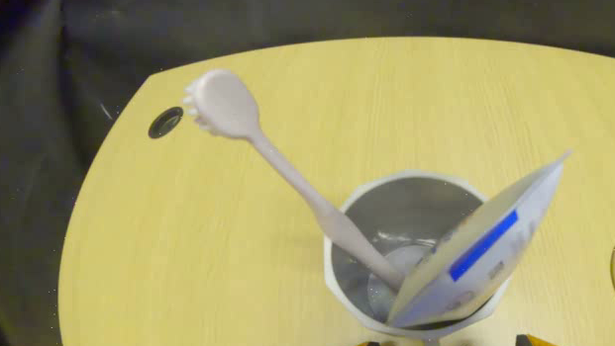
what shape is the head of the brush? rounded, like an oval
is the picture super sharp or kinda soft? kinda soft and a bit blurry
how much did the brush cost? can't tell from a photo
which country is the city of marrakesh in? morocco
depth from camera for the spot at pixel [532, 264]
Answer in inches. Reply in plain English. Somewhere near 7.3 in.
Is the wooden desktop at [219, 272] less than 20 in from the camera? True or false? True
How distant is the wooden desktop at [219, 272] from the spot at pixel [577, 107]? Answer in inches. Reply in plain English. I'd say 17.3 in.
